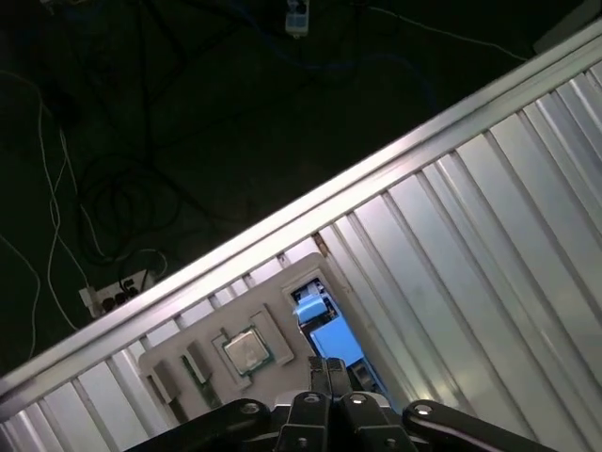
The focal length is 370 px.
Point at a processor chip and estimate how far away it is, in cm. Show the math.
Position in the image: (247, 352)
Opposite edges: (231, 362), (262, 341)
Size in pixels = √((262 - 231)² + (362 - 341)²) = 37 px
Real size ≈ 3.4 cm
Depth = focal length × real size / size in pixels = 370 × 3.4 / 37 = 34.0 cm
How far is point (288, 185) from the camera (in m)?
1.201
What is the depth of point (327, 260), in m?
0.371
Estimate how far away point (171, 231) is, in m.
1.204
